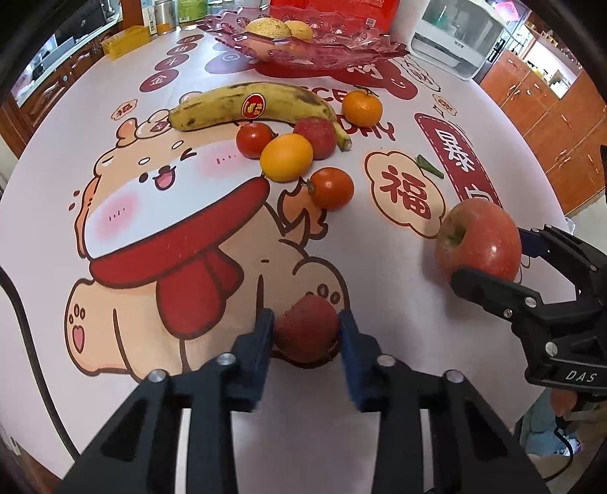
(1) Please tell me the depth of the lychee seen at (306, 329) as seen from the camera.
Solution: About 0.102 metres
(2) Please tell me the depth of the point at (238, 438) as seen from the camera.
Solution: About 0.099 metres
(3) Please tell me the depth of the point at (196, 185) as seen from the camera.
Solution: About 0.146 metres
